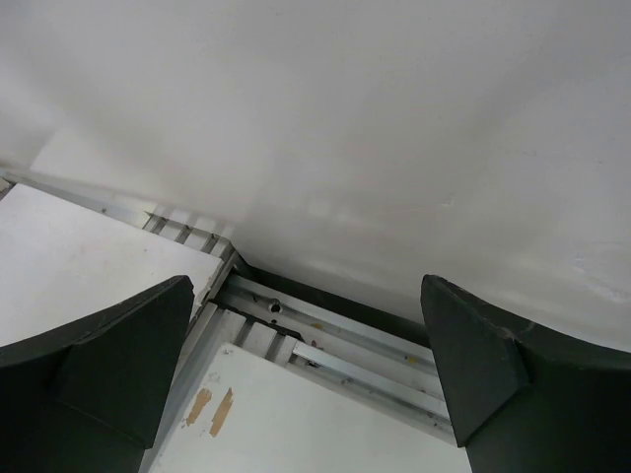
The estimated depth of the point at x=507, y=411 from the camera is 83 millimeters.
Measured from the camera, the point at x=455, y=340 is 112 millimeters away.
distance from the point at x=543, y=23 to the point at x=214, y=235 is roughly 290 millimeters
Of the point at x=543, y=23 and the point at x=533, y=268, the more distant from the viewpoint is the point at x=533, y=268.
